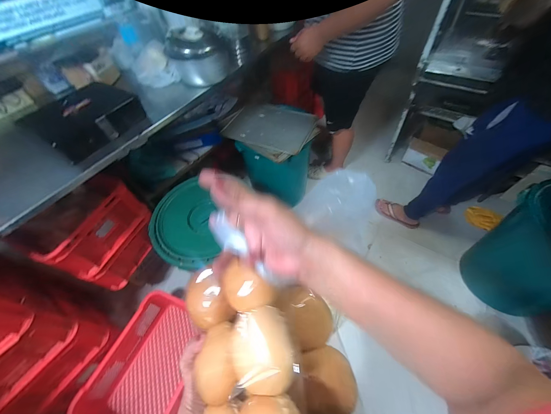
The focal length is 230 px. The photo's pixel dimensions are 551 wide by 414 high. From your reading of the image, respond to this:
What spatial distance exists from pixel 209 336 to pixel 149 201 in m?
1.163

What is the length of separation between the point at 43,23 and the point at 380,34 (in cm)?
132.8

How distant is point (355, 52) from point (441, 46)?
1.692 ft

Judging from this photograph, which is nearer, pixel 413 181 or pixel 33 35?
pixel 33 35

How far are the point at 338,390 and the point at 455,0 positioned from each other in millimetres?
1614

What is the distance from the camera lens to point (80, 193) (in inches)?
41.81

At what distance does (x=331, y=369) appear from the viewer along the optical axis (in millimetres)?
303

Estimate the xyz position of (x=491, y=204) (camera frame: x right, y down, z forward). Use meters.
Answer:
(1.394, -0.018, 1.508)

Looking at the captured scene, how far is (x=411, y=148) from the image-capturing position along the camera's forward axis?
5.407 ft

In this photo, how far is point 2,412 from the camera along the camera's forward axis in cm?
77.7

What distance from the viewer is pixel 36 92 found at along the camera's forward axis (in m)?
0.994

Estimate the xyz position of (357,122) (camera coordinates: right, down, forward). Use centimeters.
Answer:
(83.0, -85.7, 236.1)

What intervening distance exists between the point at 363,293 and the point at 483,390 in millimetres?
117

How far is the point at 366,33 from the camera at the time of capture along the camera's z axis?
0.948m

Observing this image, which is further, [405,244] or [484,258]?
[405,244]

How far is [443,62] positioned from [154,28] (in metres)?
1.381

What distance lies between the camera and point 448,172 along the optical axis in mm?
1161

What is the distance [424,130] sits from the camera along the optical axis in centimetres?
169.4

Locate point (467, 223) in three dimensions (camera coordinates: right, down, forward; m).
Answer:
(1.178, 0.102, 1.427)

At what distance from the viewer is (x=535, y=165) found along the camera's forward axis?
4.067ft

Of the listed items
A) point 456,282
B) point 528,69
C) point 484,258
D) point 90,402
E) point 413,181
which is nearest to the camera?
point 528,69

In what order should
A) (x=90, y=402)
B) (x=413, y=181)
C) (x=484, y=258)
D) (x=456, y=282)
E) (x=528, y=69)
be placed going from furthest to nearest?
(x=413, y=181) → (x=456, y=282) → (x=484, y=258) → (x=90, y=402) → (x=528, y=69)

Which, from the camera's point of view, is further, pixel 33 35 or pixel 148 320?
pixel 148 320
